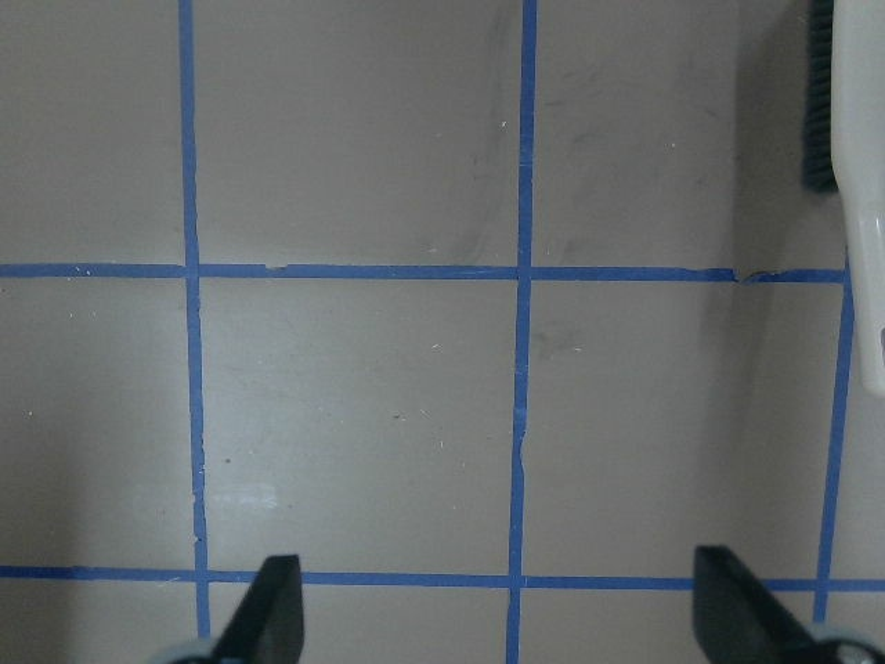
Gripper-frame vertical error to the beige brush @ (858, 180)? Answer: Up 129 millimetres.
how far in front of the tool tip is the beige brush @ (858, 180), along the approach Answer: 264 millimetres.
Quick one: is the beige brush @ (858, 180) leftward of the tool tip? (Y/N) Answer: N.
